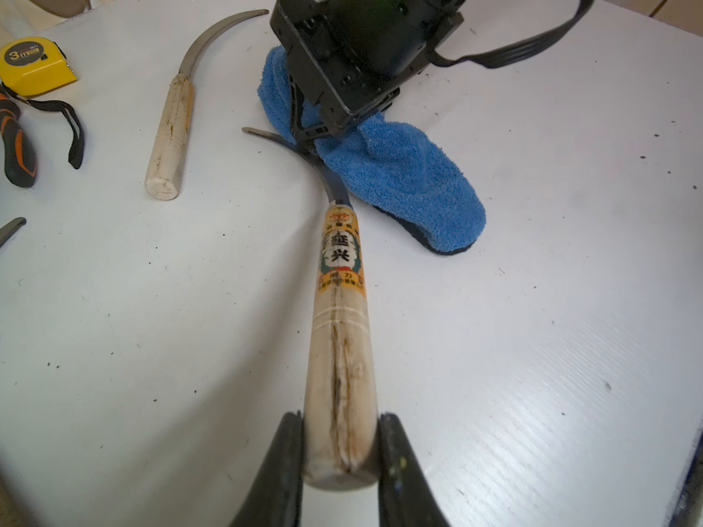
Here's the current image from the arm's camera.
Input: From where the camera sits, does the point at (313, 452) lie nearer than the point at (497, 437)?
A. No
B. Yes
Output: B.
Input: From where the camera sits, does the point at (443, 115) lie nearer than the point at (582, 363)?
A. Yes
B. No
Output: B.
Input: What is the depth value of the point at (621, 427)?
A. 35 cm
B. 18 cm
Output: B.
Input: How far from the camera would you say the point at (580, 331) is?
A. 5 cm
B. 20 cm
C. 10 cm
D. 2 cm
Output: B.
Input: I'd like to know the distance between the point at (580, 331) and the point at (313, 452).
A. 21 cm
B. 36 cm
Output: A.
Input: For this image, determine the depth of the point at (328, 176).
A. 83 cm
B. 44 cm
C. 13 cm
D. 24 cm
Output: D.
